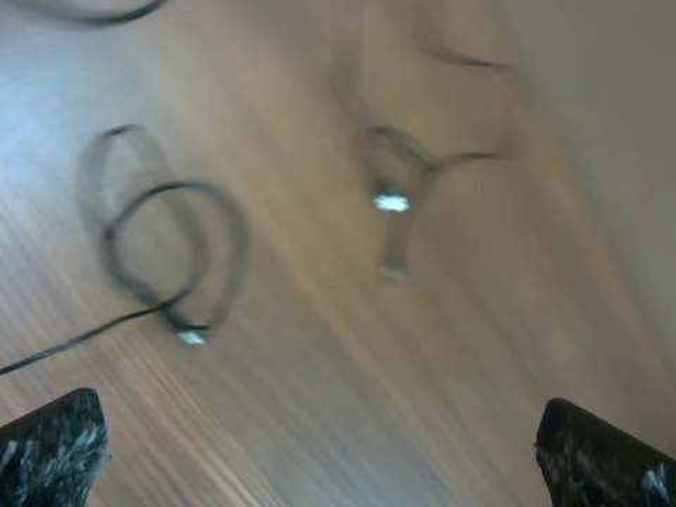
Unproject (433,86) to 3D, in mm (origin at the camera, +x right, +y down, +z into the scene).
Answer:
(100, -176, 482)

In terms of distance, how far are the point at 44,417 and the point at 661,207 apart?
0.642 m

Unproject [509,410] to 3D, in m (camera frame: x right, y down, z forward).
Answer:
(0.186, 0.171, 0.499)

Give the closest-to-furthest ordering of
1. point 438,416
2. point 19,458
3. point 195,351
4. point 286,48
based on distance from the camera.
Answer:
point 19,458 < point 195,351 < point 286,48 < point 438,416

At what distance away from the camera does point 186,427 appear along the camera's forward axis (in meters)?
0.332

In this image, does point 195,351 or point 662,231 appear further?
point 662,231

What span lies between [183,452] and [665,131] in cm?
55.9

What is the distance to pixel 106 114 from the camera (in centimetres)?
32.2

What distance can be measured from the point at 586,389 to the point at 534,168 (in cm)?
28.2

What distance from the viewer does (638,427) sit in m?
0.618

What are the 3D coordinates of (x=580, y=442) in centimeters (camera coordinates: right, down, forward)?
(4.3, 3.4, 8.2)

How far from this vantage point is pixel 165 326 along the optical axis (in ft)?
1.086

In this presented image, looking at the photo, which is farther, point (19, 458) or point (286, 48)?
point (286, 48)

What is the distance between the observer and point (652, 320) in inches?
25.63

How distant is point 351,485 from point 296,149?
296 mm

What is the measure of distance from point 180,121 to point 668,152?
50.2cm

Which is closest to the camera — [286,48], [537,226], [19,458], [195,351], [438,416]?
[19,458]

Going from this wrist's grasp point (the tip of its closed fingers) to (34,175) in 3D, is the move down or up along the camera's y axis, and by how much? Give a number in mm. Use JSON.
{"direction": "up", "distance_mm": 86}

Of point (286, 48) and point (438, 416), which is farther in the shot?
point (438, 416)

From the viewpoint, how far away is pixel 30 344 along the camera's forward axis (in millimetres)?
289

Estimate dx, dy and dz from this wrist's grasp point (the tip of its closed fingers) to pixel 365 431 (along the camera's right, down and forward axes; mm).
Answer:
(27, 125, 313)

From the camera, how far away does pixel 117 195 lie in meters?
0.322

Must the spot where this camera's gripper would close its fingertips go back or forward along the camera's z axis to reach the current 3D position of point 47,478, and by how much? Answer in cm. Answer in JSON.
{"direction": "back", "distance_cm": 1.8}

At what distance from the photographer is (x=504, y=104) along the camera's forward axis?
53.7cm

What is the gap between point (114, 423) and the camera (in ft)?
1.014

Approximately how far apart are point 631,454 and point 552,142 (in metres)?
0.576

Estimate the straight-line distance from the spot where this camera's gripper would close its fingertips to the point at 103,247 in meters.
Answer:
0.275
